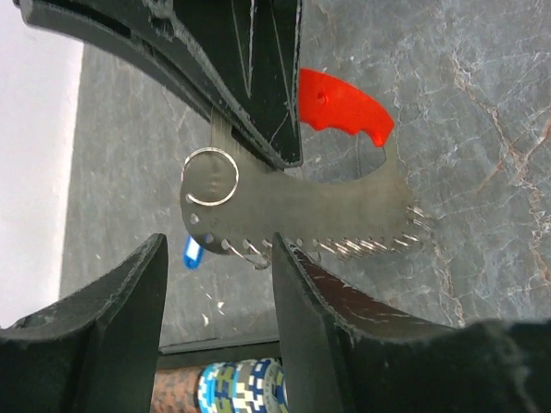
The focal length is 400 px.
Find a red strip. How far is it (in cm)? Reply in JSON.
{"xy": [338, 107], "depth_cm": 20.0}
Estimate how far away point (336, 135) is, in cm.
30.2
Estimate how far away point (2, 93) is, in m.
0.626
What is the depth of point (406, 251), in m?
0.252
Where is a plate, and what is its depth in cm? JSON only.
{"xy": [307, 205], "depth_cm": 18.5}
